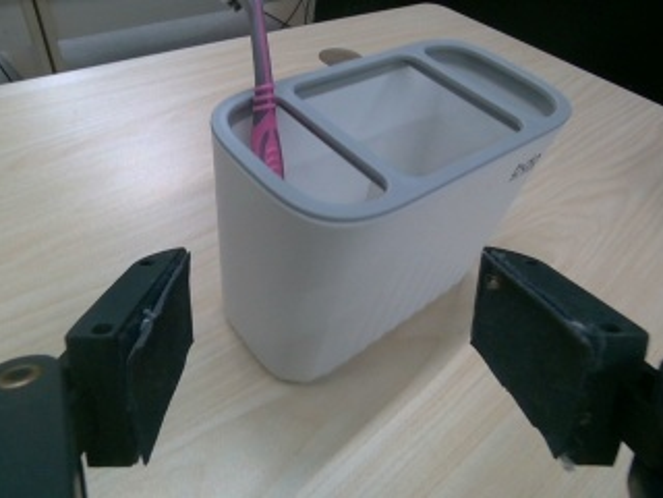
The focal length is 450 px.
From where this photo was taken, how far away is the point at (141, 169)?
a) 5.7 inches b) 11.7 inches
b
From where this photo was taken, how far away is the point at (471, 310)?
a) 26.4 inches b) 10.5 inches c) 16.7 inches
b
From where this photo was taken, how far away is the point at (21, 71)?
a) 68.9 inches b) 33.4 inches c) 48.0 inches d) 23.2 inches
c
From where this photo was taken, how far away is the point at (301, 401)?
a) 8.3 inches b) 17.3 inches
a
